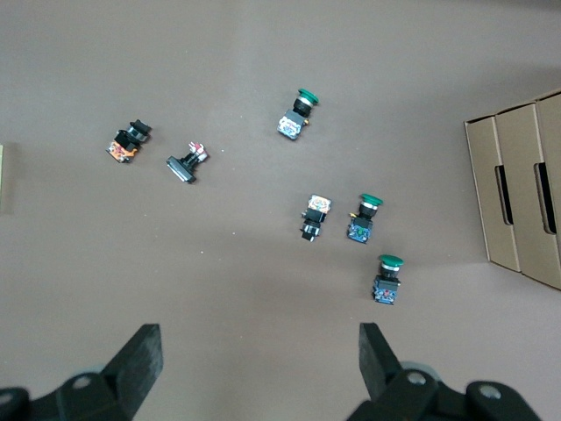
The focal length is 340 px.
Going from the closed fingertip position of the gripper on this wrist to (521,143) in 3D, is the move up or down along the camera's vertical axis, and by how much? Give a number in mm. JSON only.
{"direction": "up", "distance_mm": 148}

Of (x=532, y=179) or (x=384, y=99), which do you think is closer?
(x=532, y=179)

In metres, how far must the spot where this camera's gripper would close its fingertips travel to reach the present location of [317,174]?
0.441

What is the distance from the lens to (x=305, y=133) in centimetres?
57.6

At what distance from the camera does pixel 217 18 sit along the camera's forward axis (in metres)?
0.567

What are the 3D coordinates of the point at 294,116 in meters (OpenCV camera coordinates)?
(0.020, -0.155, 0.549)

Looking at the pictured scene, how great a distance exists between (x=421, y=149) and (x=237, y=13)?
0.383m

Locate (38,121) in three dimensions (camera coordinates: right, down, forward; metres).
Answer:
(-0.436, -0.161, 0.599)

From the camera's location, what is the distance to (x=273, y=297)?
606 mm

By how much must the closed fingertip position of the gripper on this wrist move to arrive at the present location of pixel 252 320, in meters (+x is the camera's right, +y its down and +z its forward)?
(-0.043, 0.137, 0.449)

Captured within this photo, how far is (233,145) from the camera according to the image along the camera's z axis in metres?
0.585

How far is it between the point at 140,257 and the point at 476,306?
1.975 ft

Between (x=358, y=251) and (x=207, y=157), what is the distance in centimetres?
30.9

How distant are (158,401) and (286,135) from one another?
550 mm

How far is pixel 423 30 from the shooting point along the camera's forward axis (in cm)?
55.0

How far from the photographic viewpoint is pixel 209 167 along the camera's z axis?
0.591 metres

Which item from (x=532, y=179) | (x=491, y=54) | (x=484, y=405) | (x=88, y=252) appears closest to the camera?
(x=484, y=405)

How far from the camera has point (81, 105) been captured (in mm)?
593

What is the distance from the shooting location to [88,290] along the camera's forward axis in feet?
2.053

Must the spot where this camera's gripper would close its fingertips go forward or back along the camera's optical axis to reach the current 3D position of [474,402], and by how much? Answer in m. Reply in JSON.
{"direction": "back", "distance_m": 0.070}

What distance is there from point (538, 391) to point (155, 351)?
723 mm

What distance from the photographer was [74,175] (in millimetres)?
606

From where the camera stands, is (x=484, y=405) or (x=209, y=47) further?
(x=209, y=47)

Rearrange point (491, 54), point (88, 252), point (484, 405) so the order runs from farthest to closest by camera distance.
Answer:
point (88, 252)
point (491, 54)
point (484, 405)

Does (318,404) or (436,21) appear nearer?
(436,21)

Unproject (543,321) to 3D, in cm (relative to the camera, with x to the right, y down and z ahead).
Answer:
(45.2, 19.0, 58.3)

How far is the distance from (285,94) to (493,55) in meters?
0.344
